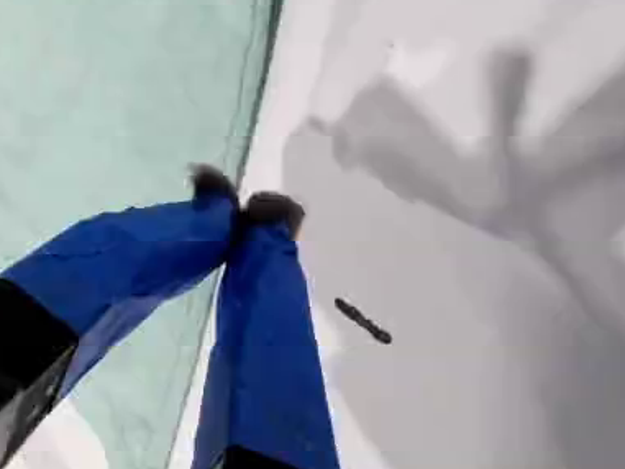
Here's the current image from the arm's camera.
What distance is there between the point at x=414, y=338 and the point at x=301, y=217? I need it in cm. 4.2 cm
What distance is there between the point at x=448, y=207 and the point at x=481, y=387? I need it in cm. 3.9 cm
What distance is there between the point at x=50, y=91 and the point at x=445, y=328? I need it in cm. 16.3 cm
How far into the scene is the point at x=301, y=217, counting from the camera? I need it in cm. 20.2 cm
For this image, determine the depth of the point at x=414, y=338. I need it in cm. 18.4 cm
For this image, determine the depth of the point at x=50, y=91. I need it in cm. 26.8 cm
